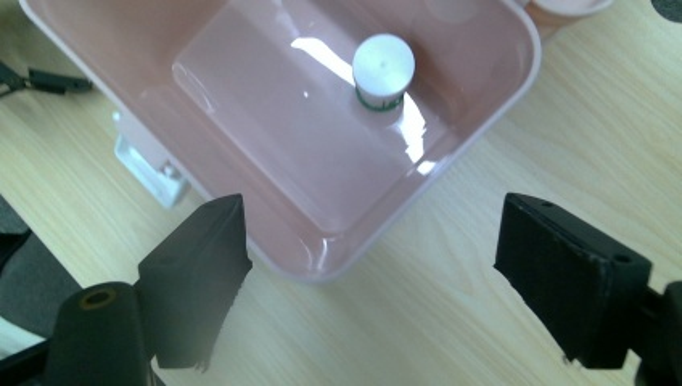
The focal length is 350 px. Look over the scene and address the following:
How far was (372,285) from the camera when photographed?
0.926 ft

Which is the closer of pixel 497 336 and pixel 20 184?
pixel 497 336

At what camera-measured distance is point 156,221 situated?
295 mm

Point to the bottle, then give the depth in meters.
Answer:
[383,71], 0.223 meters

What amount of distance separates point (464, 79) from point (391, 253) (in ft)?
0.463

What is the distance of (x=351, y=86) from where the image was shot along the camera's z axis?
0.922 ft

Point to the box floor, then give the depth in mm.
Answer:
(242,103), 287 mm

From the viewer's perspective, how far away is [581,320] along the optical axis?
0.069m

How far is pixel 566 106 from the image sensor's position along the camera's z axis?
27.3 centimetres

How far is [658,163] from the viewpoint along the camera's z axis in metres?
0.268

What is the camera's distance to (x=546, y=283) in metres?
0.078

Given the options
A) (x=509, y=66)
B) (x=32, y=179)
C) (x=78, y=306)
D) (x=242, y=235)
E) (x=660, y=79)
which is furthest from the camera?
(x=32, y=179)

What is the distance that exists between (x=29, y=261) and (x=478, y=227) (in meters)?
0.449

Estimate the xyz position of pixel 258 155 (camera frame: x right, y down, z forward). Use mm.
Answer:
(-67, -31, 286)

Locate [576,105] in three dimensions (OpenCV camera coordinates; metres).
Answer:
(0.185, -0.069, 0.272)

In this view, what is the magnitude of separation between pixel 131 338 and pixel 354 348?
256mm

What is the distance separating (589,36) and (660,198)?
137mm

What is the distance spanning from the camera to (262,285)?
0.288m

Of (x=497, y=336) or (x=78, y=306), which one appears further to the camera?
(x=497, y=336)
